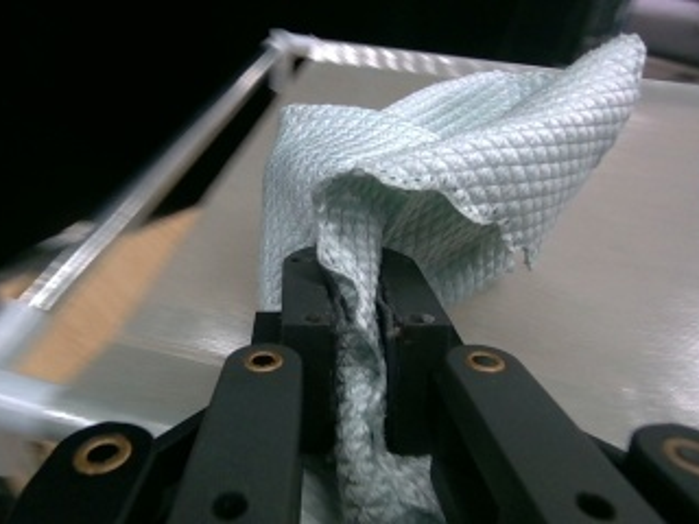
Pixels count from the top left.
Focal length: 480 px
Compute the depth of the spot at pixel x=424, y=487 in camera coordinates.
~8 cm.
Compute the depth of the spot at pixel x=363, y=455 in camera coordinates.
~8 cm.
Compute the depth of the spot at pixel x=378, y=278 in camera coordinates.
~9 cm.
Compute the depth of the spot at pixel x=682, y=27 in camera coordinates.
~239 cm.
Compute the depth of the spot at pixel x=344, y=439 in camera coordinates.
~8 cm.
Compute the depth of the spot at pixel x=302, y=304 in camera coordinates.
~8 cm.
